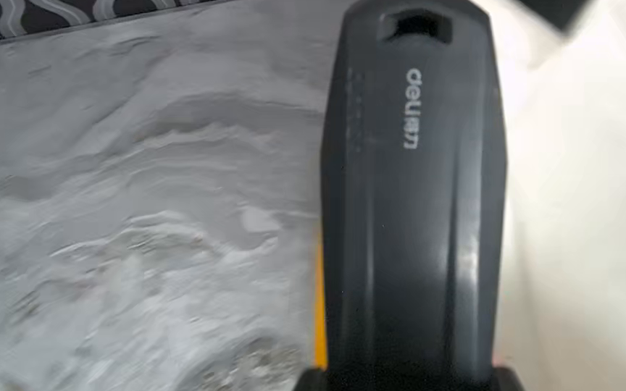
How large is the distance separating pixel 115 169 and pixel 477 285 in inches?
16.43

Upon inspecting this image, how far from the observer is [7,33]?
0.52 meters

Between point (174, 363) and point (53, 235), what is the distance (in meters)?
0.14

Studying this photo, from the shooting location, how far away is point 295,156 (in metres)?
0.44

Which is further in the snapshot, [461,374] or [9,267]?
[9,267]

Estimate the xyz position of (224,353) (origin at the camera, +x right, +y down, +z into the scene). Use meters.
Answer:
(-0.059, 0.105, 0.395)

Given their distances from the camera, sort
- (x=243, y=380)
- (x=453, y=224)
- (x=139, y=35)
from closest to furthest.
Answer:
(x=453, y=224)
(x=243, y=380)
(x=139, y=35)

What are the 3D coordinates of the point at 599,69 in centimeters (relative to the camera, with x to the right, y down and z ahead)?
(15.3, -6.2, 23.1)

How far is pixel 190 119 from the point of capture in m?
0.46

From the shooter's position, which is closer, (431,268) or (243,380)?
(431,268)

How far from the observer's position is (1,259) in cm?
43.3

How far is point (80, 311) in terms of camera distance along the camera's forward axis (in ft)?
1.36

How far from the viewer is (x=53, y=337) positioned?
410mm

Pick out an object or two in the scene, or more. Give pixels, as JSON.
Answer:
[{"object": "black art knife", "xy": [409, 200]}, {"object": "pouch", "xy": [616, 178]}]

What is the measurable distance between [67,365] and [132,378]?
0.150ft

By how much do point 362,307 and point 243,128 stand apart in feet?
1.26

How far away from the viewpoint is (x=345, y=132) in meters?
0.08

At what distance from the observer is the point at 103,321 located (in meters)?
0.41
